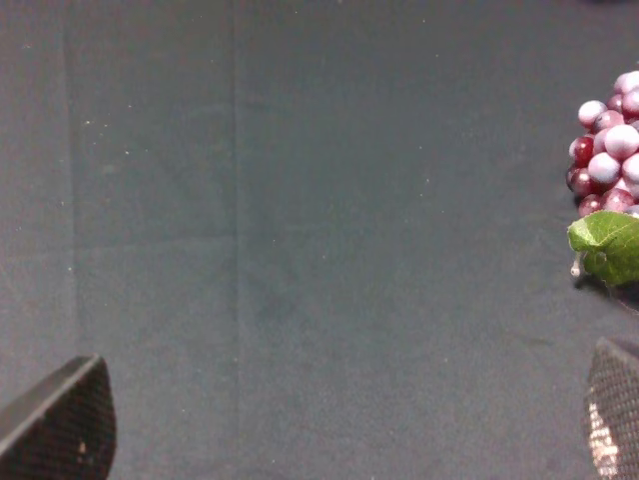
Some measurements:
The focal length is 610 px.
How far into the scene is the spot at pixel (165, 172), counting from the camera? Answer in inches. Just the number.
16.9
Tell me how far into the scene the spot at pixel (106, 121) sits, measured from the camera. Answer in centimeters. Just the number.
45.3
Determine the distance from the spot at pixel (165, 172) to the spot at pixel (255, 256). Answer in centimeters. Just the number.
9.5
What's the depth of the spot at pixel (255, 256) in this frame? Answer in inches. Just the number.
15.6
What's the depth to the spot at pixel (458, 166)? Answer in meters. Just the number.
0.438
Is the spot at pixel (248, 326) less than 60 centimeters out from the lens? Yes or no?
Yes.
